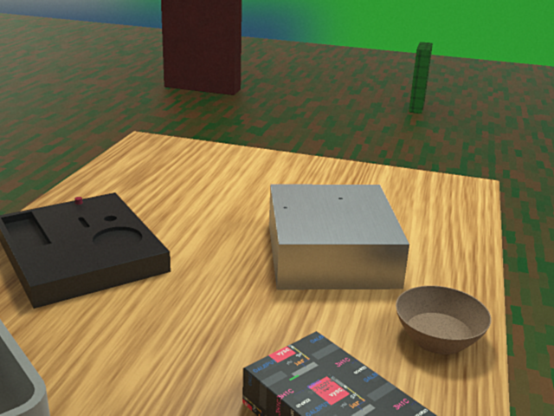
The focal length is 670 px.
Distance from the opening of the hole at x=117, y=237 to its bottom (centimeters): 0.5 cm
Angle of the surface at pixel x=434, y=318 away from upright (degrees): 90°
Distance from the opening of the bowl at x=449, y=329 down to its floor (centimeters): 2.3 cm
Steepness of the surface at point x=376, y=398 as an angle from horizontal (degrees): 0°
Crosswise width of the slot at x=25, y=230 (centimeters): 3.4 cm
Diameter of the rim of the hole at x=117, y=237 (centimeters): 5.2 cm
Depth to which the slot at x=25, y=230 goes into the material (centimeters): 0.9 cm
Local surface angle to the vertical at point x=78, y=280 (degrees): 0°
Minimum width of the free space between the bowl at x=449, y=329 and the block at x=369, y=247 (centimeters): 4.0 cm
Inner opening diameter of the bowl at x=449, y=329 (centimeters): 8.3 cm
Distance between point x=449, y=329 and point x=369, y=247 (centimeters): 11.1 cm
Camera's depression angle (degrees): 26°
